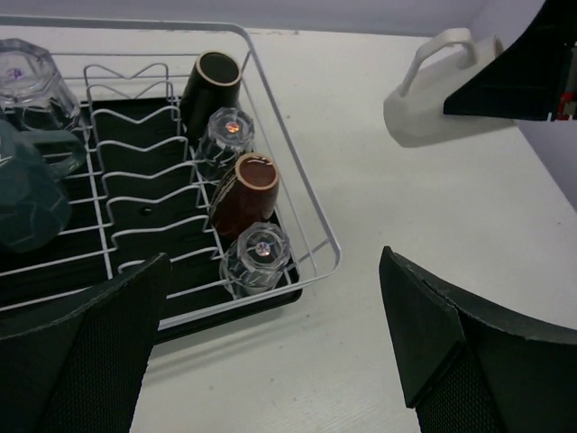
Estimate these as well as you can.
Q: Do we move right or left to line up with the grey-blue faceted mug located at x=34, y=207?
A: left
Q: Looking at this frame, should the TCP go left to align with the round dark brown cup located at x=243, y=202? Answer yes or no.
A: Yes
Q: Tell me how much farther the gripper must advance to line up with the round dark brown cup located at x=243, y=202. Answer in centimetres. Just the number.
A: 15.1
